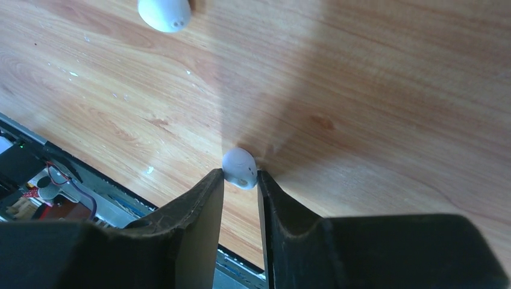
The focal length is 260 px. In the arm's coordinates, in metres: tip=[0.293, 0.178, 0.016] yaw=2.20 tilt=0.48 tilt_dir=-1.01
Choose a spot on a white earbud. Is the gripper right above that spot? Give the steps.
White earbud: at (239, 167)
Going straight down, the gripper lands at: (242, 174)
Error right in the picture ≈ -0.001 m
Error up in the picture ≈ 0.008 m
Picture right, in the arm's axes = (cos(yaw), sin(yaw)) = (cos(2.20), sin(2.20)) = (-0.589, 0.808)
Picture up, in the arm's axes = (-sin(yaw), cos(yaw)) = (-0.808, -0.589)
Move = error right * picture right + error up * picture up = -0.001 * (-0.589, 0.808) + 0.008 * (-0.808, -0.589) = (-0.006, -0.006) m
New position = tip + move = (0.293, 0.178) + (-0.006, -0.006) = (0.287, 0.172) m
Distance to move = sqrt((-0.006)^2 + (-0.006)^2) = 0.008 m
Lined up (within 0.02 m)? 0.008 < 0.02, so yes
